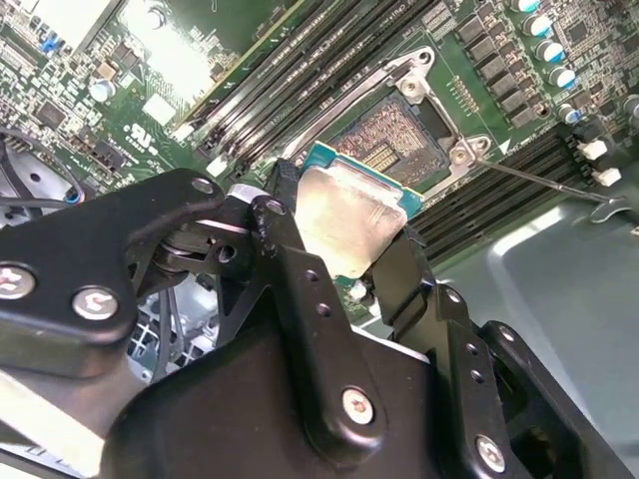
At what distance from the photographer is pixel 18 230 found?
65 millimetres

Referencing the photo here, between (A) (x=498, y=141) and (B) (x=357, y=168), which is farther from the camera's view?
(A) (x=498, y=141)

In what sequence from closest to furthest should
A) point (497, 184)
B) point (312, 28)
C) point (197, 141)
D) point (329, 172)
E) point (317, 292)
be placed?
1. point (317, 292)
2. point (329, 172)
3. point (312, 28)
4. point (197, 141)
5. point (497, 184)

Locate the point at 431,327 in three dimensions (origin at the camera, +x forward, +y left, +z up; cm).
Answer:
(10.5, -3.0, -2.4)

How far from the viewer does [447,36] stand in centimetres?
17.8

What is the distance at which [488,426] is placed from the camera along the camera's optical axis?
72 millimetres

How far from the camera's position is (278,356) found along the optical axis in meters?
0.071

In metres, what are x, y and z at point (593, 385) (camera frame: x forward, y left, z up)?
(0.161, -0.113, -0.061)

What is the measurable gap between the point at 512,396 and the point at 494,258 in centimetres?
15.2

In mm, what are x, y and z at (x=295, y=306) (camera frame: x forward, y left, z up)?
(75, 4, -13)

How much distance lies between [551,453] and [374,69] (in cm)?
16.4

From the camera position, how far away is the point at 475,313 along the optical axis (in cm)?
22.3

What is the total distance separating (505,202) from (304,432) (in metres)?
0.205

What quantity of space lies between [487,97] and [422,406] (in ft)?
0.551

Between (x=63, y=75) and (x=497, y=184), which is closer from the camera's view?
(x=63, y=75)

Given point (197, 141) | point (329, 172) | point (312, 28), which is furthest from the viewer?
point (197, 141)

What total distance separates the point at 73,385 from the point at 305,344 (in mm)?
35

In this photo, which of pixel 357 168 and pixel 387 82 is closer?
pixel 357 168

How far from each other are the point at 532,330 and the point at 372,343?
145 mm

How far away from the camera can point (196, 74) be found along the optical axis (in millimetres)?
191

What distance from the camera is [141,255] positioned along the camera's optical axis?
0.083 metres

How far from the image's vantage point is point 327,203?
140mm

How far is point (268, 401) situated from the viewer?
6.3cm
